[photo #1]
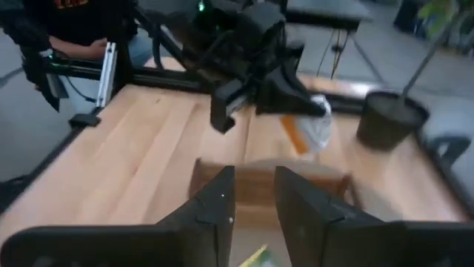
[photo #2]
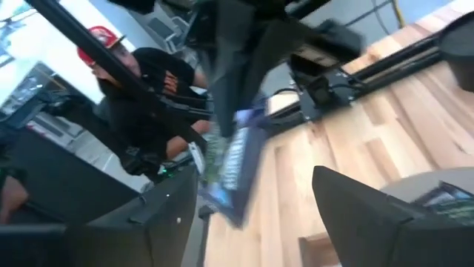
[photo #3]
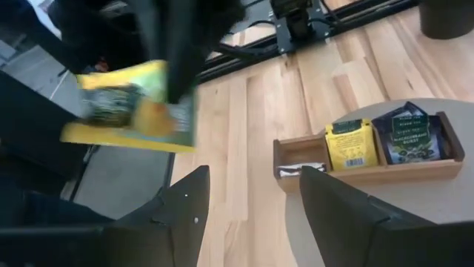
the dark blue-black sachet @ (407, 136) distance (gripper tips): 32.4 centimetres
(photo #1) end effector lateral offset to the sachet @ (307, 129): right by 7.8 centimetres
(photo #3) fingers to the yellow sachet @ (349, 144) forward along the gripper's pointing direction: 25.0 centimetres
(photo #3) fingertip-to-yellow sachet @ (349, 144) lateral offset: right by 16.8 centimetres
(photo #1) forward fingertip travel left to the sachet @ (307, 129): 18.3 centimetres
